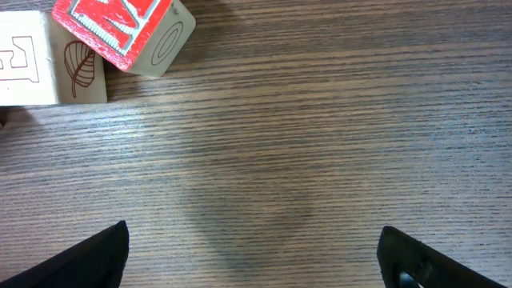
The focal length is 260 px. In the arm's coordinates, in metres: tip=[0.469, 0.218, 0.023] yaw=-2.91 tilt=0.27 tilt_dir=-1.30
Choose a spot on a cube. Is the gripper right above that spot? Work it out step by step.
Cube: at (52, 74)
Where the gripper would land: (254, 205)
Error right in the picture ~ -0.068 m
Error up in the picture ~ 0.058 m
Picture right, in the arm's axes = (cos(yaw), sin(yaw)) = (cos(-2.91), sin(-2.91)) = (-0.973, -0.230)
Picture up, in the arm's axes = (-sin(yaw), cos(yaw)) = (0.230, -0.973)
Move = error right * picture right + error up * picture up = -0.068 * (-0.973, -0.230) + 0.058 * (0.230, -0.973) = (0.080, -0.041) m
Target = tip + move = (0.469, 0.218) + (0.080, -0.041) = (0.549, 0.177) m
Distance to move = sqrt(0.080**2 + (-0.041)**2) = 0.090 m
Lined up (within 0.02 m)? 0.090 >= 0.02, so no
